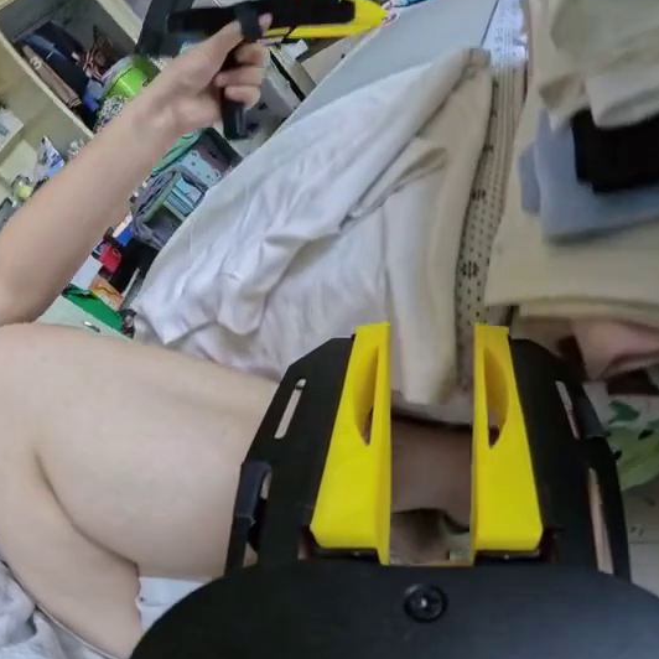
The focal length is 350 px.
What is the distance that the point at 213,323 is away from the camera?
0.477 meters

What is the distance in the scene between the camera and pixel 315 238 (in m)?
0.423

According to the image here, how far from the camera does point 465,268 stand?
0.939 feet

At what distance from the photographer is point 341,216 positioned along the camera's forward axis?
40.6cm

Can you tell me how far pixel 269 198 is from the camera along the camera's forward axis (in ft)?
1.820

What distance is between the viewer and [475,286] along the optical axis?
26.7 centimetres

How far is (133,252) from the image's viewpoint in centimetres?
285.1

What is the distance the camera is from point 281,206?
0.513m
